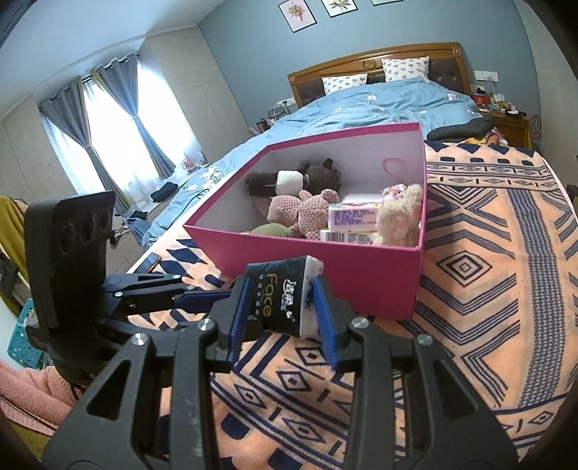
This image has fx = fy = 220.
viewer distance to the point at (235, 57)	2147 mm
real distance the point at (467, 269) to the point at (402, 363)	196 mm
the point at (253, 253) ↔ the point at (235, 57) distance	2924 mm
viewer distance to the point at (402, 363)	60 mm
the point at (467, 269) observed depth	174 mm
Euclidean the point at (373, 150)–the point at (303, 80)	2132 mm
the point at (339, 40) z distance from camera	1478 mm
